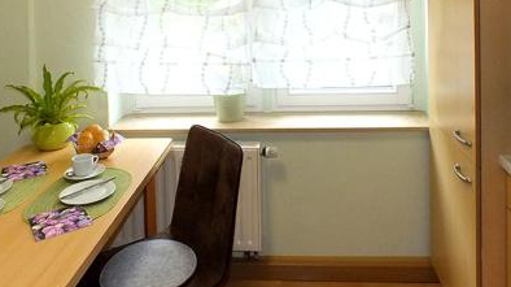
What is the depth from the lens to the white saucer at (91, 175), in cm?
217.0
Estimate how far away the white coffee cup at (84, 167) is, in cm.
214.8
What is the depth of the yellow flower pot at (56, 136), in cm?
249.4
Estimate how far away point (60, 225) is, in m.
1.77
